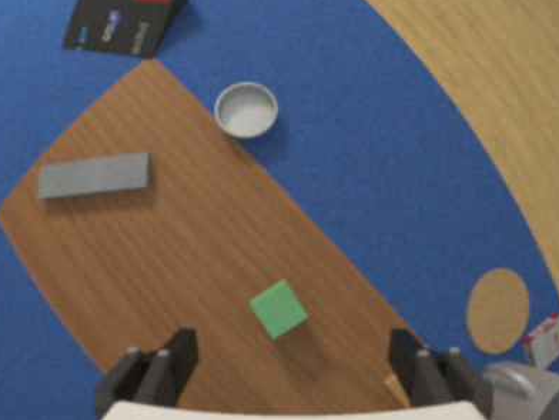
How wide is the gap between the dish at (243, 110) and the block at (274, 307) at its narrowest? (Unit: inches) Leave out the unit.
5

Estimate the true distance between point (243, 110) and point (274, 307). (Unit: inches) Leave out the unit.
7

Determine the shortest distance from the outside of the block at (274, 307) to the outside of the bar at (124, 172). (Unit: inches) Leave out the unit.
6

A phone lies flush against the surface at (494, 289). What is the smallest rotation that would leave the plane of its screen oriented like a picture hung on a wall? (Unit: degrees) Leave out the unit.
90

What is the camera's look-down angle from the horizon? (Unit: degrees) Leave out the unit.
80

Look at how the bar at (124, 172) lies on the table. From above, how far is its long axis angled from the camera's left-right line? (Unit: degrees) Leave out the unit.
3

